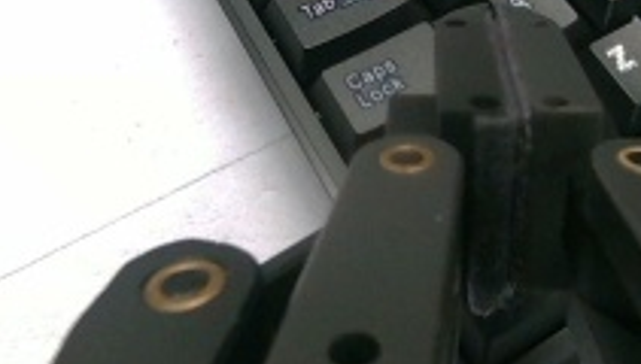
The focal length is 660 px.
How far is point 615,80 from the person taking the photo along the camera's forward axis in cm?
10.4

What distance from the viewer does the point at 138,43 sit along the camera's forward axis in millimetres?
144

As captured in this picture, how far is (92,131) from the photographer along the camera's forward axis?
0.14 m

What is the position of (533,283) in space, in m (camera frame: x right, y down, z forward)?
(0.027, 0.013, 0.081)

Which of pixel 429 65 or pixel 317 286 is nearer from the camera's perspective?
pixel 317 286

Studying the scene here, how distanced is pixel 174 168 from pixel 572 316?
0.08 m

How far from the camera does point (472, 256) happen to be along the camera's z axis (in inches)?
3.17

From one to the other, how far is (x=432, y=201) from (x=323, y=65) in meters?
0.06

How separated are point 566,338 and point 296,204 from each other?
0.05 metres

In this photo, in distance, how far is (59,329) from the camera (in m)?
0.12

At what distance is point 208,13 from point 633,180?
0.10 meters

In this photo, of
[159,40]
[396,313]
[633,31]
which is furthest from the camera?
[159,40]

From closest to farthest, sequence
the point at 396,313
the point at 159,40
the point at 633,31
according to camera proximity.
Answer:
1. the point at 396,313
2. the point at 633,31
3. the point at 159,40

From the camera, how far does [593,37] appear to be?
11.2 cm

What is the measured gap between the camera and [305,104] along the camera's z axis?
114 mm

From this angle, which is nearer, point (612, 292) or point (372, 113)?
point (612, 292)

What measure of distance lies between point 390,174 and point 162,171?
7.1 centimetres

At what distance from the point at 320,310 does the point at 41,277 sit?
0.09m

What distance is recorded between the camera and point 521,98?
0.242 ft

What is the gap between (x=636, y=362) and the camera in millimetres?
66

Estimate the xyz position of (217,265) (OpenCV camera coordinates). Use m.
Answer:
(-0.009, 0.008, 0.066)

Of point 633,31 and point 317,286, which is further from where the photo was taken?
point 633,31

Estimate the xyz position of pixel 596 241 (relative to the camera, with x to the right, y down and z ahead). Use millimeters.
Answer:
(30, 7, 69)
